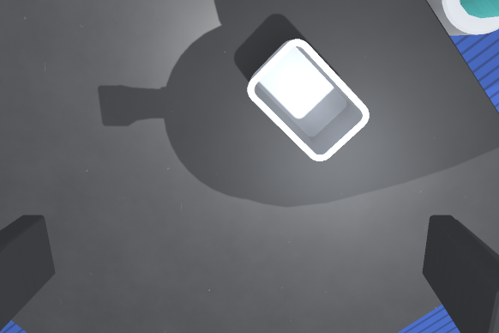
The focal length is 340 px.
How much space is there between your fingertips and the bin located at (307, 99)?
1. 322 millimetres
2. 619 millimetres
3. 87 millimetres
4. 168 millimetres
1.
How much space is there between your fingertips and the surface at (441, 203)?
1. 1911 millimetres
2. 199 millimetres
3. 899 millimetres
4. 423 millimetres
4.
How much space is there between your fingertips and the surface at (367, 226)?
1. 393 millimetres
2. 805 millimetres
1.
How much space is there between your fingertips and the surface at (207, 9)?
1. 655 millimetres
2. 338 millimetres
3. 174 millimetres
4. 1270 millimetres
2.
